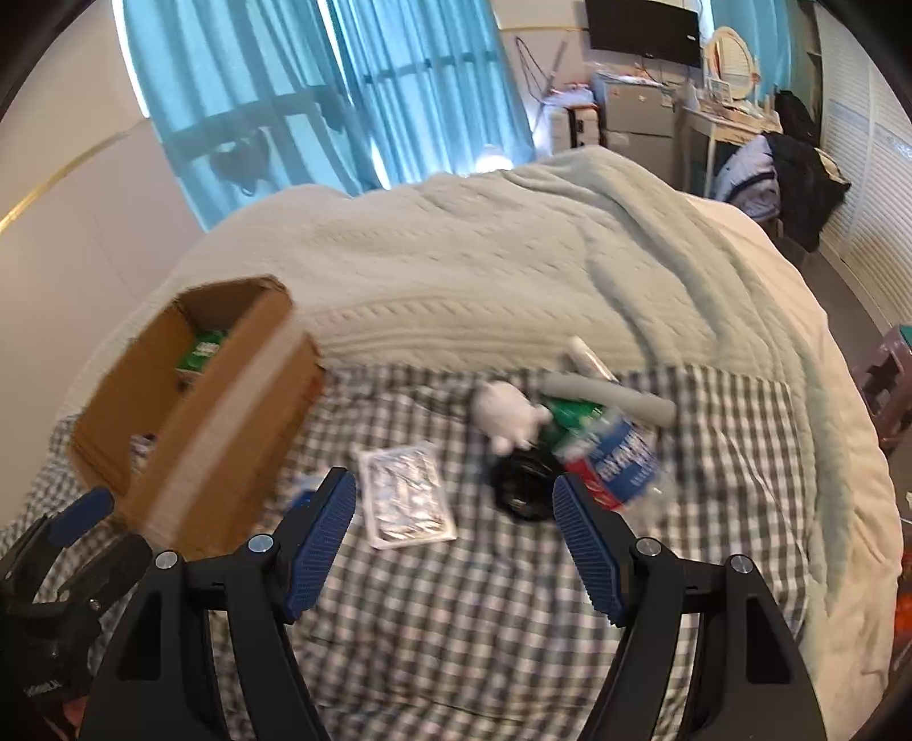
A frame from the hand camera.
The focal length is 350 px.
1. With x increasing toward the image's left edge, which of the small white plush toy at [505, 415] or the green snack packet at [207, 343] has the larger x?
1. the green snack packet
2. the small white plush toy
1.
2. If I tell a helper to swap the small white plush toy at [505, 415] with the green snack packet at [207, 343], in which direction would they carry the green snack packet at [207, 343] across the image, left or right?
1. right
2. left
1.
